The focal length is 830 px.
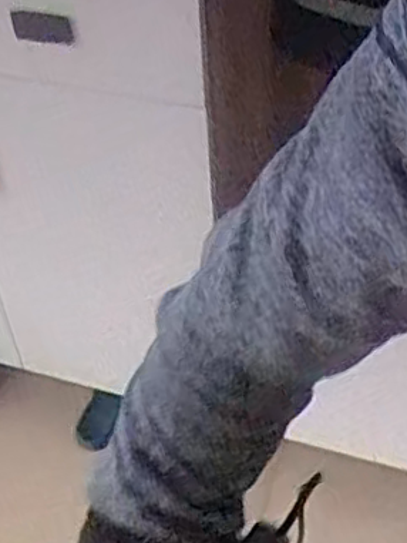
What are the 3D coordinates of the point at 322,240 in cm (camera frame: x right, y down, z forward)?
(4.7, -1.2, 33.2)

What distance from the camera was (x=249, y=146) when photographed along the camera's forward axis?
111.8 centimetres

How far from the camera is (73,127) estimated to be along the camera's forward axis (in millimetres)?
1176

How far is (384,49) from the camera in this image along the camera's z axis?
0.28m

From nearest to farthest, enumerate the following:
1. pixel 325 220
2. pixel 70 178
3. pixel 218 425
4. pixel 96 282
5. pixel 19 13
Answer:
pixel 325 220 → pixel 218 425 → pixel 19 13 → pixel 70 178 → pixel 96 282

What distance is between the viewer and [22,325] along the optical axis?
5.043 ft

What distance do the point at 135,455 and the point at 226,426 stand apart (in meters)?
0.05

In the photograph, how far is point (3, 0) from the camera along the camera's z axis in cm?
88.5

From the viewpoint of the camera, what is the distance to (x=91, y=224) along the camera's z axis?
139.3 centimetres

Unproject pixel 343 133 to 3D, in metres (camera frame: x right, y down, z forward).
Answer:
(0.053, -0.052, 0.314)

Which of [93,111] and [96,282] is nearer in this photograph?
[93,111]

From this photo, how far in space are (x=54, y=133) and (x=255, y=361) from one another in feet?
2.79

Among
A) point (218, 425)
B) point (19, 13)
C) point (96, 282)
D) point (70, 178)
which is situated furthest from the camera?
point (96, 282)

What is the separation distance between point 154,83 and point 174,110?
0.08m

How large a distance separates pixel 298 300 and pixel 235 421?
0.10 metres

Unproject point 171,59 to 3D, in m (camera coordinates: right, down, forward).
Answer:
(-0.043, -0.285, 1.121)

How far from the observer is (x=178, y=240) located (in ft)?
4.94

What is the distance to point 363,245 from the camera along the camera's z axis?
0.32 meters

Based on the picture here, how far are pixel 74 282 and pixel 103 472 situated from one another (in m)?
1.08

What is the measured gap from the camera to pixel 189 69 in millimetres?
1167

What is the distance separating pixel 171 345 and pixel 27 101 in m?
0.75

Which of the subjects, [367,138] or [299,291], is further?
[299,291]
